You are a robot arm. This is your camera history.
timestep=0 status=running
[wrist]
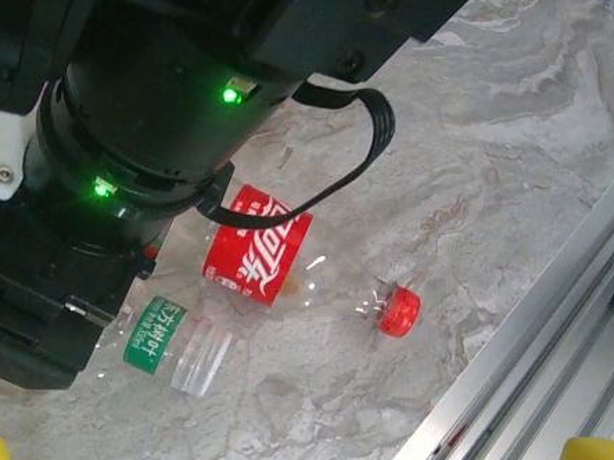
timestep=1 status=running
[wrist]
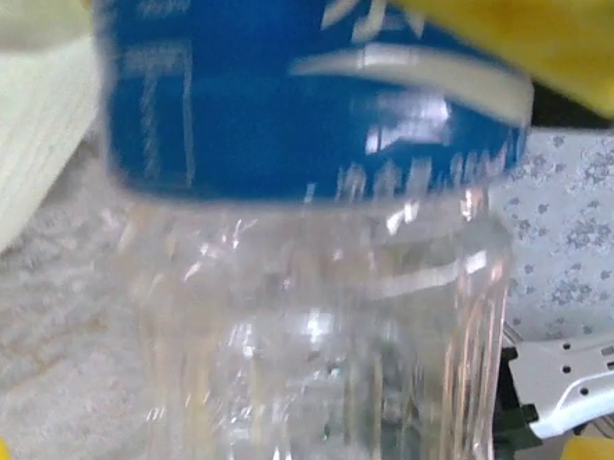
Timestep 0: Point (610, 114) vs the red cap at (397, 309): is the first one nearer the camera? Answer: no
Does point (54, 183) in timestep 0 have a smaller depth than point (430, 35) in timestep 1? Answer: no
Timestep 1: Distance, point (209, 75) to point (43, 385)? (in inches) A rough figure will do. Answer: 14
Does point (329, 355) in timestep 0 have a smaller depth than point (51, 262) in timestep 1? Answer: yes
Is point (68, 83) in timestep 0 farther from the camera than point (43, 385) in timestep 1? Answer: no
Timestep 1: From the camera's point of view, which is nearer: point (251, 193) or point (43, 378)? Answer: point (251, 193)
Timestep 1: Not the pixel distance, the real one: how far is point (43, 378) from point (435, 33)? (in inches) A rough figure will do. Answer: 14
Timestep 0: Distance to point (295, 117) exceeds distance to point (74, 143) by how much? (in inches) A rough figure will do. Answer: 11
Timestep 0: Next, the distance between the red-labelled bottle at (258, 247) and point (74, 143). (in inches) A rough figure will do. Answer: 6
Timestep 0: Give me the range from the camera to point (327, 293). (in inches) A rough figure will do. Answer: 14
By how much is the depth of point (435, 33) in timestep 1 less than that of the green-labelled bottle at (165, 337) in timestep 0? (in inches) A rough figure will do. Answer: 8
